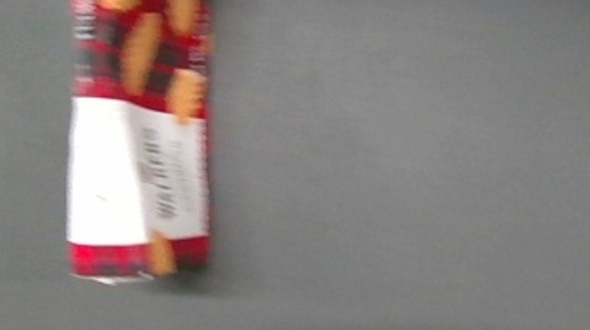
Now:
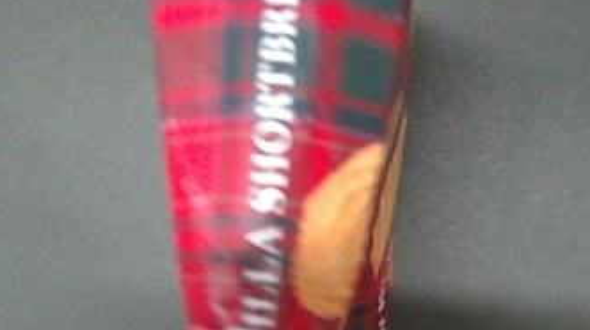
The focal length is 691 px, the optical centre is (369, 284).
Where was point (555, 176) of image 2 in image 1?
[271, 0]
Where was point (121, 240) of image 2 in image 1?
[74, 34]
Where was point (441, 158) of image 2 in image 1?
out of view
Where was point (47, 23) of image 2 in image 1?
out of view
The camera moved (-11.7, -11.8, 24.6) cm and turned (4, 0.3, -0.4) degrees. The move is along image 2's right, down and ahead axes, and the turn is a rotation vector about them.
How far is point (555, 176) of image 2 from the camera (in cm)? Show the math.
In image 1: (271, 0)
Lens distortion: small
Corrected for the turn = (271, 0) rotated by (-4, -0.3, 0.4) degrees = (272, 54)
Shift in x = 272 - 555 = -283 px
Pixels from centre = 272 - 369 = -97 px
Depth = (focal length × move right - pixels from centre × move ahead) / shift = (691 × (-11.7) - (-97) × 24.6) / (-283) = (-8084.7 - (-2386.2)) / (-283) = -5698.5 / (-283) = 20.1 cm
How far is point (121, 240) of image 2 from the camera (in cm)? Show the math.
In image 1: (74, 34)
Lens distortion: small
Corrected for the turn = (74, 34) rotated by (-4, -0.3, 0.4) degrees = (78, 85)
Shift in y = 85 - 240 = -155 px
Pixels from centre = 85 - 284 = -199 px
Depth = (focal length × move down - pixels from centre × move ahead) / shift = (691 × (-11.8) - (-199) × 24.6) / (-155) = (-8153.8 - (-4895.4)) / (-155) = -3258.4 / (-155) = 21.0 cm
